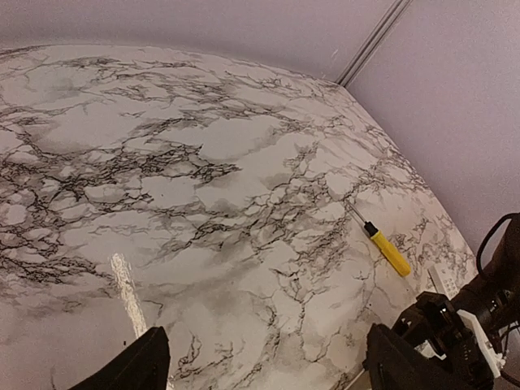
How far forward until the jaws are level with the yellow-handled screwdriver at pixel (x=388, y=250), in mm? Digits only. 238
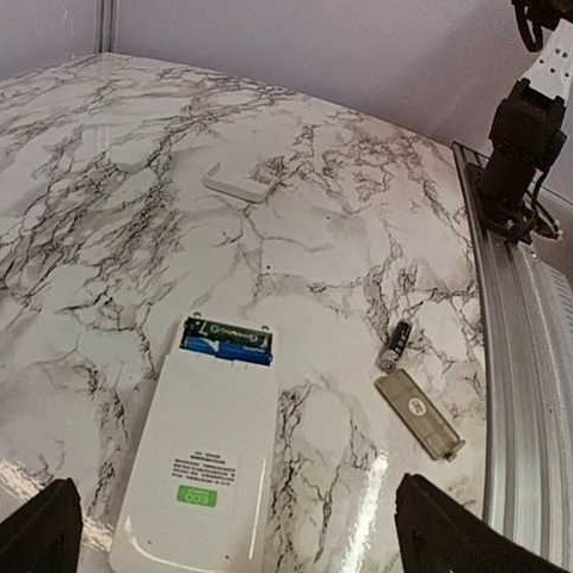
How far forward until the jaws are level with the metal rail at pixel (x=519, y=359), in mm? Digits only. 139
